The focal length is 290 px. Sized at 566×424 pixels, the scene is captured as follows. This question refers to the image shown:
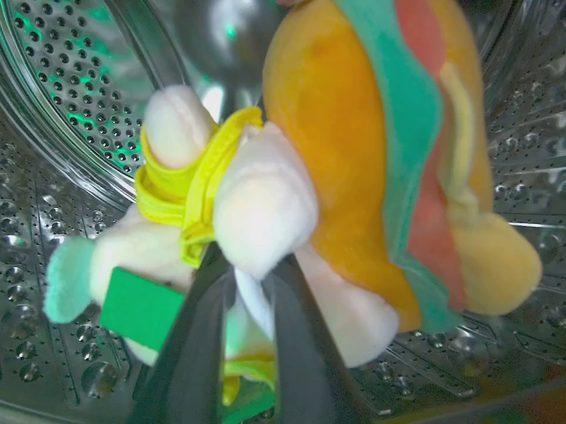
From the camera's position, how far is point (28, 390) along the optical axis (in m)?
0.12

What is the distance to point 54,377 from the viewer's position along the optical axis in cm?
13.6

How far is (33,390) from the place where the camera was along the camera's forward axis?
126mm

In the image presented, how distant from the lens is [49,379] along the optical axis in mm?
135

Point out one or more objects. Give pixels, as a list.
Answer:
- hamburger plush toy (352,165)
